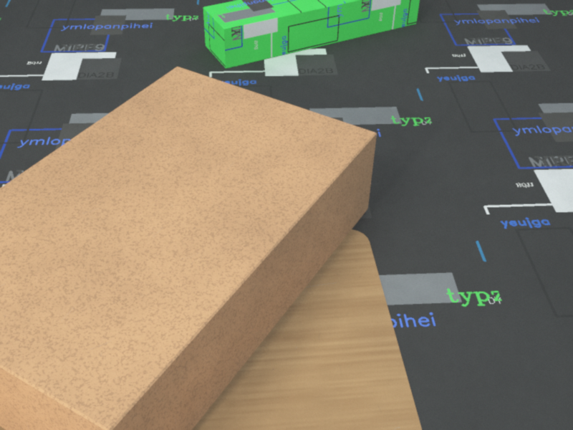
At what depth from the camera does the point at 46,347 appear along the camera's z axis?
0.962 ft

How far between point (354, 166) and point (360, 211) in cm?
4.7

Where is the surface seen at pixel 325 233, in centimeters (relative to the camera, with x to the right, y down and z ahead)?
(2.2, 1.1, 39.8)

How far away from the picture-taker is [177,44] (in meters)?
0.615

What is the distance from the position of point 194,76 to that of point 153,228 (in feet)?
0.478

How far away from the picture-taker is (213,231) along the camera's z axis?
1.142 ft

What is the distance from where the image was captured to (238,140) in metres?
0.406

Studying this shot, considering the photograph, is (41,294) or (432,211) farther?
(432,211)

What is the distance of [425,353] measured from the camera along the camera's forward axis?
36.8cm

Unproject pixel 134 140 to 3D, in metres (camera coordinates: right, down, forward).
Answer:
(-0.086, -0.042, 0.404)

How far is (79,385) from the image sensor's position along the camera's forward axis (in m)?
0.279

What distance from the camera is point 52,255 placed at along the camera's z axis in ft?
1.094

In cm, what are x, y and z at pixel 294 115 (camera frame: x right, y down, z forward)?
(0.4, -5.9, 42.7)

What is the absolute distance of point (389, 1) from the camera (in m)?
0.622

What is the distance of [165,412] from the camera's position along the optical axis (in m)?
0.300

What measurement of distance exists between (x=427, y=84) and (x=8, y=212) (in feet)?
1.132

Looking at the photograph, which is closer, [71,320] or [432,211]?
[71,320]

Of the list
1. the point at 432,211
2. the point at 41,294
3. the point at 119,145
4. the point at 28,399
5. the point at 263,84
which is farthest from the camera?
the point at 263,84

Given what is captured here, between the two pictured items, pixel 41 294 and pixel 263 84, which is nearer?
pixel 41 294

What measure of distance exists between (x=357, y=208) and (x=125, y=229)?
5.86 inches

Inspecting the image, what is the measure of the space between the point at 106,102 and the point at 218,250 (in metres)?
0.252

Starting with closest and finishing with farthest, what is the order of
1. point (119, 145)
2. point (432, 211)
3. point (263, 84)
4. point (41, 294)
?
point (41, 294)
point (119, 145)
point (432, 211)
point (263, 84)

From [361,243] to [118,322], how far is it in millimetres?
173
